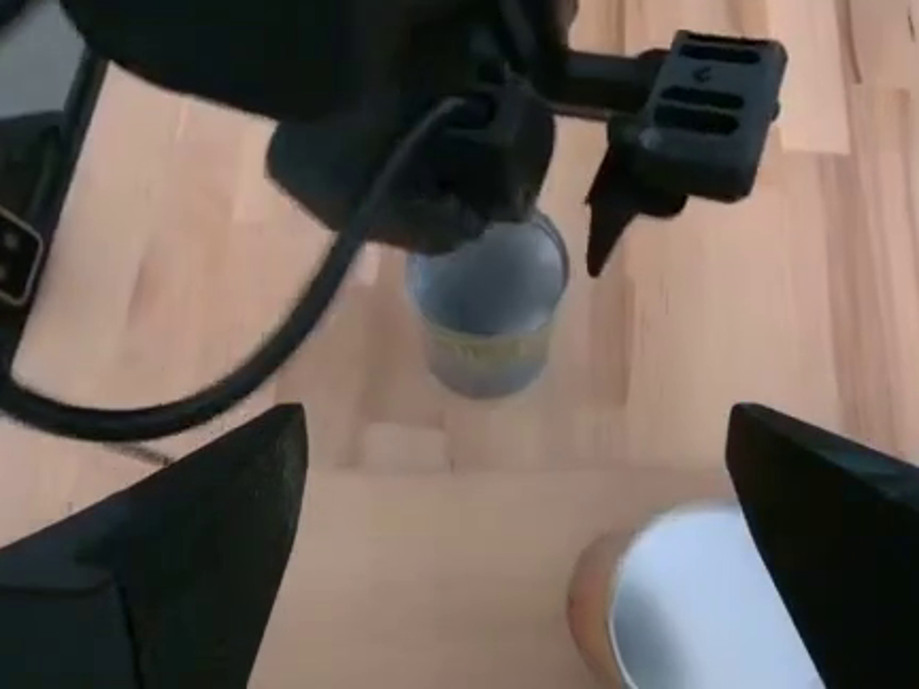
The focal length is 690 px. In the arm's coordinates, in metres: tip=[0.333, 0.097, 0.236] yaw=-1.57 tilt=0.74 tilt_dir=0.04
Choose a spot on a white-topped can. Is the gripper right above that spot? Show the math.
White-topped can: at (705, 605)
Where the gripper would land: (503, 530)
Gap right in the image ≈ 0.057 m
Gap up in the image ≈ -0.029 m
Image right, in the arm's axes = (cos(yaw), sin(yaw)) = (cos(-1.57), sin(-1.57)) = (0.001, -1.000)
Image up, in the arm's axes = (-sin(yaw), cos(yaw)) = (1.000, 0.001)
Move = gap right × image right + gap up × image up = 0.057 × (0.001, -1.000) + (-0.029) × (1.000, 0.001) = (-0.029, -0.057) m
Goal = tip + move = (0.333, 0.097) + (-0.029, -0.057) = (0.304, 0.040) m
Distance to move = √((-0.029)² + (-0.057)²) = 0.064 m
Lined up (within 0.02 m)? 0.064 ≥ 0.02, so no
